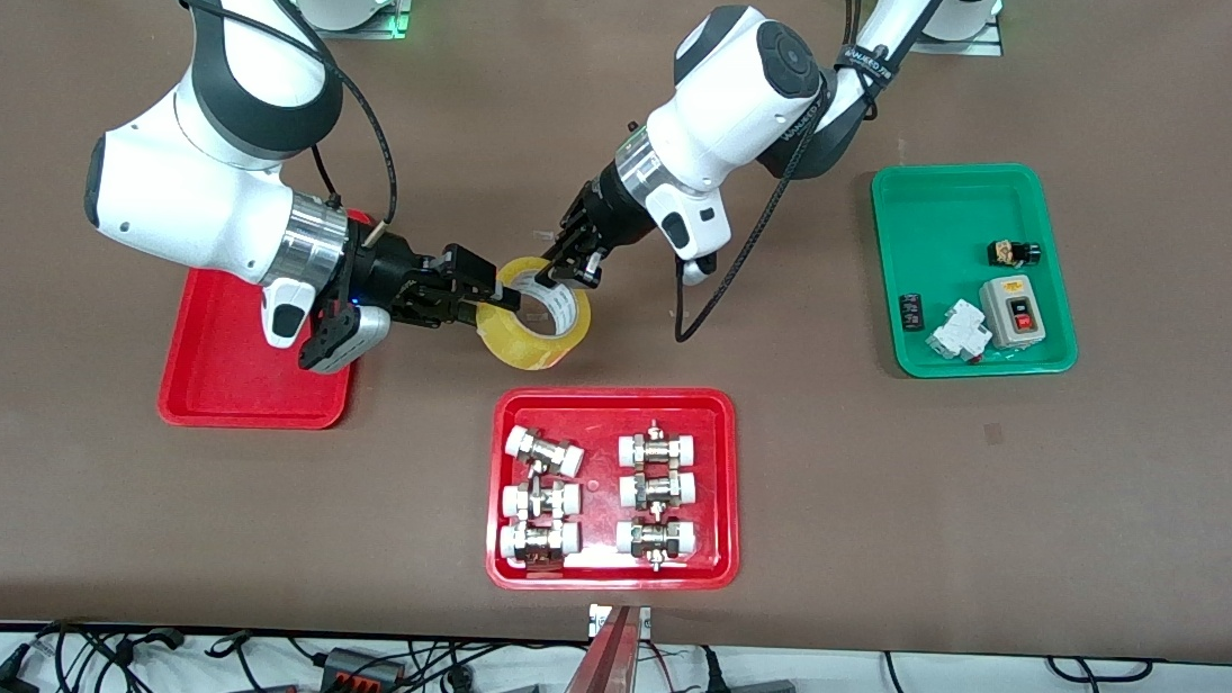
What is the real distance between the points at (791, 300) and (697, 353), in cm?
16.6
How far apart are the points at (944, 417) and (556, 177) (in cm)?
69.0
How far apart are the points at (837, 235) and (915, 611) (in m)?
0.542
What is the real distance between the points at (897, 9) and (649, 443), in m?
0.616
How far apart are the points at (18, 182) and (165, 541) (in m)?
0.651
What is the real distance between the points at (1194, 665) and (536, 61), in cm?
129.1
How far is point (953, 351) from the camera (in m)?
1.061
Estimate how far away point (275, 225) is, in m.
0.588
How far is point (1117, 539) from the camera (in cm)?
100.2
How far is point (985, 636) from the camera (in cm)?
96.5
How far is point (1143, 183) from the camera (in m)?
1.175
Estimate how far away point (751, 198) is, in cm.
116.7
